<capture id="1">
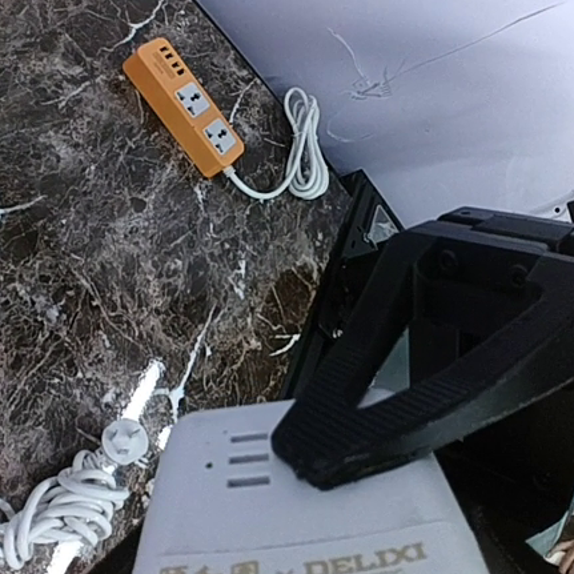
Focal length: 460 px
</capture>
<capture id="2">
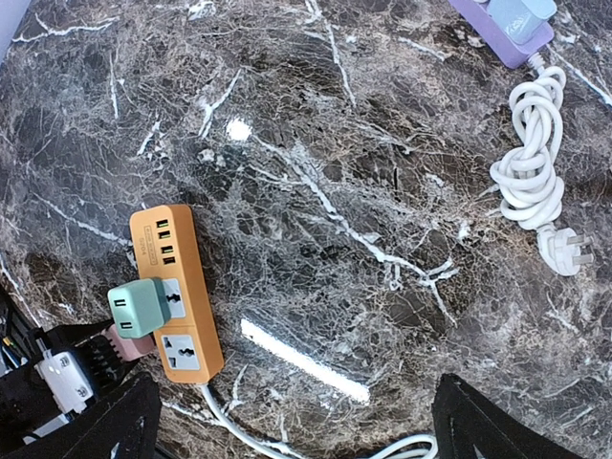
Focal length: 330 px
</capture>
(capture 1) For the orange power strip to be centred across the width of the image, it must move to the right.
